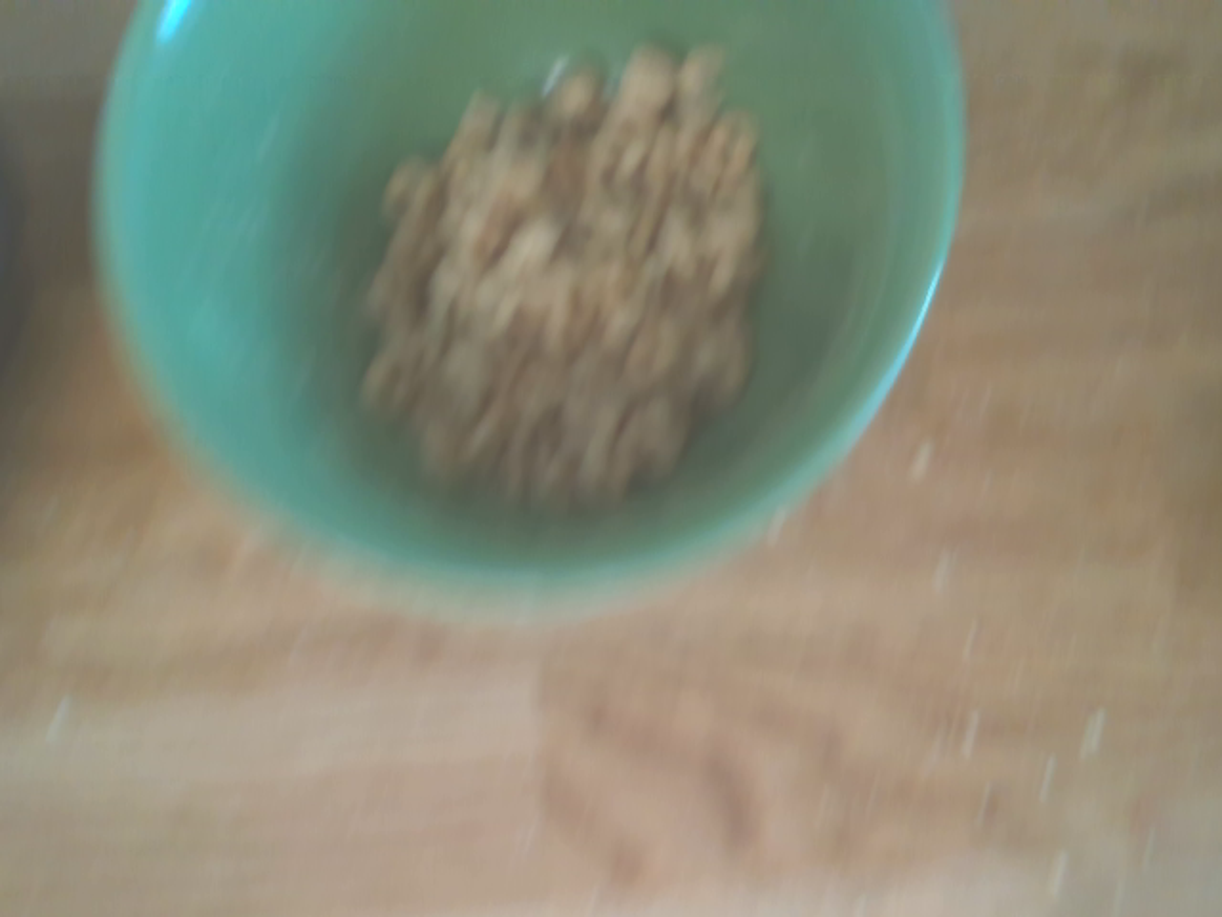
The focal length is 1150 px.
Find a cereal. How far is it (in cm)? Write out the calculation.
Pixel: (569, 287)
Opposite edges: (547, 504), (583, 68)
Apparent span = √((583 - 547)² + (504 - 68)²) = 437 px
True span ≈ 10.1 cm
Depth = focal length × true span / apparent span = 1150 × 10.1 / 437 = 26.6 cm
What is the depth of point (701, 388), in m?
0.253
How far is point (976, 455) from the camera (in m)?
0.260
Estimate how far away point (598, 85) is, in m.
0.265
